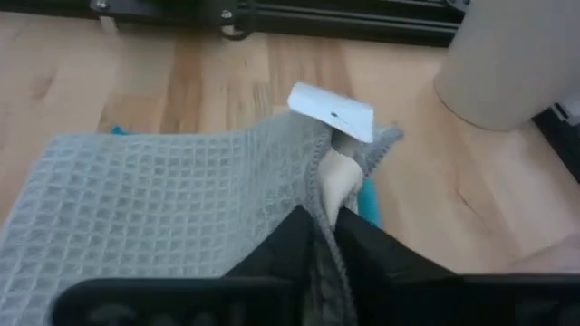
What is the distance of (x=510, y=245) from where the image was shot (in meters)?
0.215

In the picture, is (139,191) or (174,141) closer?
(139,191)

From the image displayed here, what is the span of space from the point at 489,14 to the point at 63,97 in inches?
13.22

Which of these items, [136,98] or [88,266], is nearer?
[88,266]

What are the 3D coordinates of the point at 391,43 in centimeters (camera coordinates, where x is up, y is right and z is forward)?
(13.9, 11.6, 33.7)

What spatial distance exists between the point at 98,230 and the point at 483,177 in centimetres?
28.1

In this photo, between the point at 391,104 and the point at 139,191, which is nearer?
the point at 139,191

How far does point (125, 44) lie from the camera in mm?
266

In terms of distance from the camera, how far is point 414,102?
0.286 meters

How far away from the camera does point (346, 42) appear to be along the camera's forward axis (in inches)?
12.75

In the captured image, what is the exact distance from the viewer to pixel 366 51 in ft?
1.051

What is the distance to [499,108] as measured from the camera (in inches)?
10.20

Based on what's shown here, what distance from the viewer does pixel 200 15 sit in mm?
271

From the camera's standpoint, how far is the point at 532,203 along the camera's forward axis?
0.240m

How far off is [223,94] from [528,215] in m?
0.269

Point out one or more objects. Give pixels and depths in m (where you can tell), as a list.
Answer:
- grey waffle towel [154, 199]: 0.169 m
- white tag [332, 110]

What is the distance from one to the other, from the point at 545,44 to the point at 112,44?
347mm

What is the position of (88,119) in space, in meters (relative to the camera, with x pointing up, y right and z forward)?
(0.033, -0.151, 0.217)
